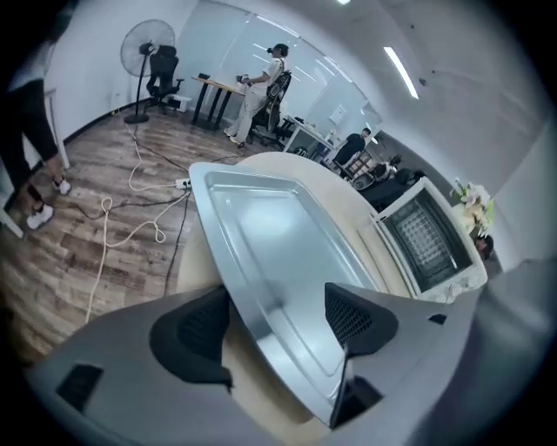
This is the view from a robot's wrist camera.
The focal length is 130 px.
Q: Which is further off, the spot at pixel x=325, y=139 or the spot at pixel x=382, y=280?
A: The spot at pixel x=325, y=139
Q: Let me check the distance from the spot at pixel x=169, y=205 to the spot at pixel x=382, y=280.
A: 129cm
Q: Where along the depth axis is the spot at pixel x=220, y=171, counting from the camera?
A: 15cm
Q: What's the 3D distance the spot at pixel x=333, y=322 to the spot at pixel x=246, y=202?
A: 16cm
